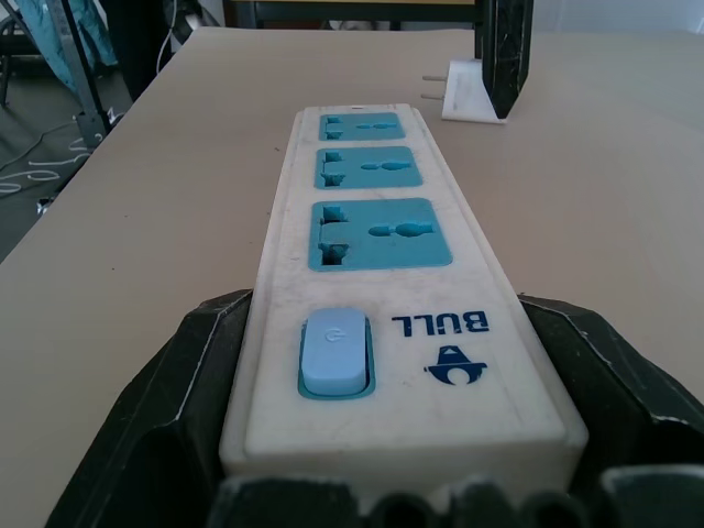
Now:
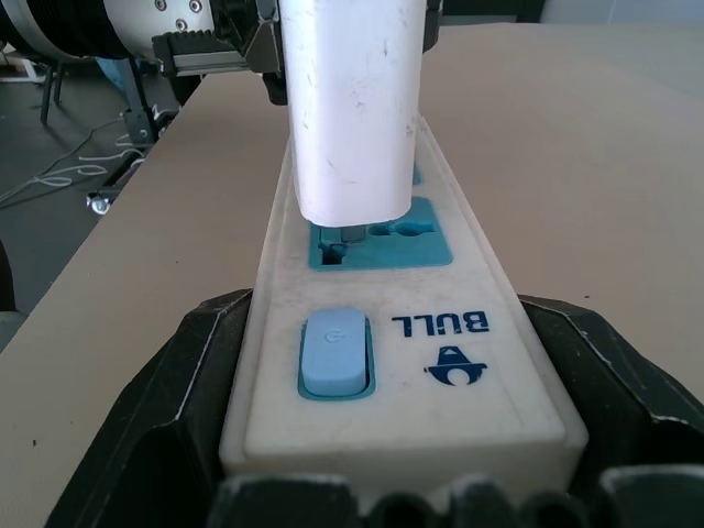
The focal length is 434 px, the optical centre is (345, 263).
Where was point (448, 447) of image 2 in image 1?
moved
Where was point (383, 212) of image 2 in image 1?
moved
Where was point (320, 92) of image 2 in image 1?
moved
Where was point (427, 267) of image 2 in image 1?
moved
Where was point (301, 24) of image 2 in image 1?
moved
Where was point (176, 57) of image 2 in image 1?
moved
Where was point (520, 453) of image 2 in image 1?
moved
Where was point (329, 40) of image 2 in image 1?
moved
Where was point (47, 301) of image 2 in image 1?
out of view
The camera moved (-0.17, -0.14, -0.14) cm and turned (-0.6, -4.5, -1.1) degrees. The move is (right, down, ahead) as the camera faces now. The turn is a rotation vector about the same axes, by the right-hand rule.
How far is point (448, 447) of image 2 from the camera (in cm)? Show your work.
In image 1: it moved, so can't triangulate
Estimated depth ≈ 6.2 cm
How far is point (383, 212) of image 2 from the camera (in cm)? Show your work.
In image 1: it moved, so can't triangulate
Estimated depth ≈ 9.0 cm
